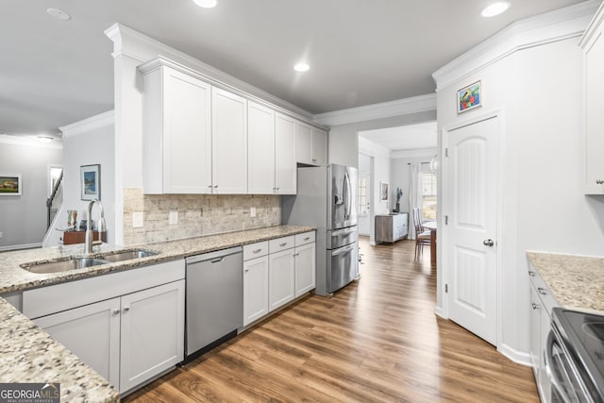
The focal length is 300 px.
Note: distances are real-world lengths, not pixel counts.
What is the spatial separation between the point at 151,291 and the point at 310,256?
2151mm

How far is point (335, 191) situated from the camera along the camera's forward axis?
3.89 m

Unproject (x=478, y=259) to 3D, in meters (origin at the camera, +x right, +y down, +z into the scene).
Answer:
(1.62, 0.53, 2.74)

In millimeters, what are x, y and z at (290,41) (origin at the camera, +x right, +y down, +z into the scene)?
(-103, -1406, 2617)

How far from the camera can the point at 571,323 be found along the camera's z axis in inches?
46.8

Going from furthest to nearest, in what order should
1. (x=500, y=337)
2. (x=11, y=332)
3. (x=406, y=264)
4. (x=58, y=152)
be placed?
1. (x=58, y=152)
2. (x=406, y=264)
3. (x=500, y=337)
4. (x=11, y=332)

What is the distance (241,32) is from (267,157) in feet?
4.56

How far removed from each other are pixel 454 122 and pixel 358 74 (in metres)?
1.14

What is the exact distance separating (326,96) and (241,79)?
1191 mm

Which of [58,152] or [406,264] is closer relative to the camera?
[406,264]

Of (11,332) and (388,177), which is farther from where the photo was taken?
(388,177)

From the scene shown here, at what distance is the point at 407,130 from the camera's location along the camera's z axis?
20.6 feet

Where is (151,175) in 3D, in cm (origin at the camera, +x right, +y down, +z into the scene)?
(-126, -22, 249)

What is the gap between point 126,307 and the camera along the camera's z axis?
6.18 ft

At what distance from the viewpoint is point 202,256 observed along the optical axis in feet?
7.83

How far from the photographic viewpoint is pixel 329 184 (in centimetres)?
384

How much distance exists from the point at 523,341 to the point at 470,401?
32.0 inches

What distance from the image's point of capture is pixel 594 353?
1.00 metres

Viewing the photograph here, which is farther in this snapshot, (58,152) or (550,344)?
(58,152)

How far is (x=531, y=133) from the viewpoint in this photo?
232 centimetres

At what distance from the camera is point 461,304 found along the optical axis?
2953 millimetres

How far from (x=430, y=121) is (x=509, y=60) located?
1.67 meters

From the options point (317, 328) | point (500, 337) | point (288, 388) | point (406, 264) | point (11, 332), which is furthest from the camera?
point (406, 264)
